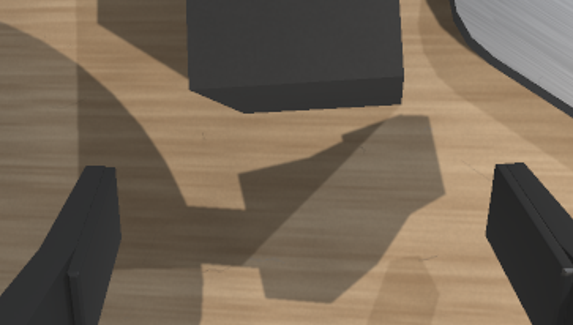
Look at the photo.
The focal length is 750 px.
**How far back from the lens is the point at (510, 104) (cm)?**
18.3 cm.

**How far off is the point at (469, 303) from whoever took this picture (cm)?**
Close to 18.4 cm.

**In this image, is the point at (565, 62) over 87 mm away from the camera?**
yes

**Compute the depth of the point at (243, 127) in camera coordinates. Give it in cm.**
Approximately 19.2 cm.

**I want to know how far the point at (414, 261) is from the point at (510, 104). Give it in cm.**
That's roughly 4.5 cm.

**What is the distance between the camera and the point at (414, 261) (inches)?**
About 7.3 in.

